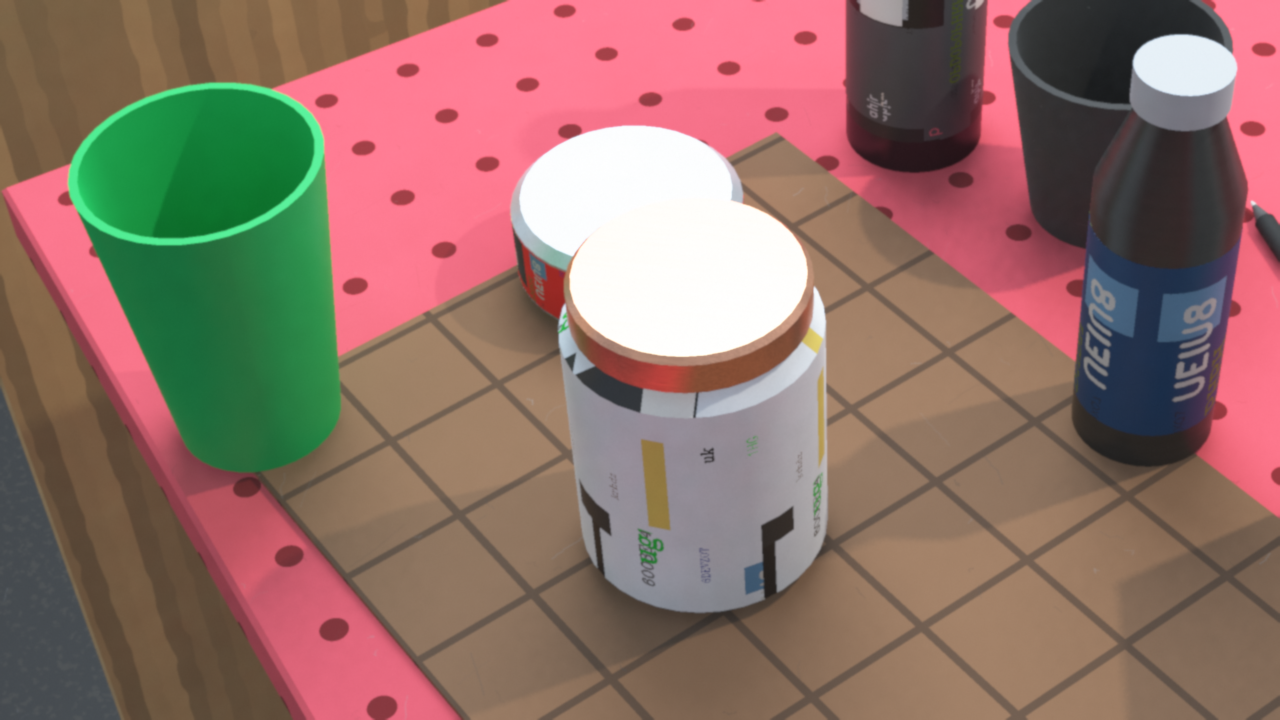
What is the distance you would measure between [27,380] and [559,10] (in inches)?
15.39

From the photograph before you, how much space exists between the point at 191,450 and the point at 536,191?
155mm

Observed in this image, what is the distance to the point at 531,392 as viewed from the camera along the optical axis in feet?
2.656

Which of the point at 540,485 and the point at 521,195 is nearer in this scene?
the point at 540,485

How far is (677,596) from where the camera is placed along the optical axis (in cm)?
72.0

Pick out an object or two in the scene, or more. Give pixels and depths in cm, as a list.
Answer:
- cup [230,290]: 72.1 cm
- bottle [1161,259]: 70.2 cm

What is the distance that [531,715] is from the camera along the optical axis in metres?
0.707

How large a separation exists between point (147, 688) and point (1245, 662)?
0.837 m

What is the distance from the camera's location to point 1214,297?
0.718 m

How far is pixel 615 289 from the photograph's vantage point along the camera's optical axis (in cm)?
67.6

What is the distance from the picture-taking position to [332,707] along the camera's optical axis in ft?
2.352

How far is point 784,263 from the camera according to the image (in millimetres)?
680

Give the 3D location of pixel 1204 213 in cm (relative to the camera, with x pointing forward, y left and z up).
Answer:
(69.2, -17.1, 4.4)

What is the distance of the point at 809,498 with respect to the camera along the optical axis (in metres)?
0.714

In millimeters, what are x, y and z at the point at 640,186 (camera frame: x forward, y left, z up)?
(833, 0, 63)

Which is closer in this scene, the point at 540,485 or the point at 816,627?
the point at 816,627

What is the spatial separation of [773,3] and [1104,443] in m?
0.292

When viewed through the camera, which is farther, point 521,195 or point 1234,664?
point 521,195
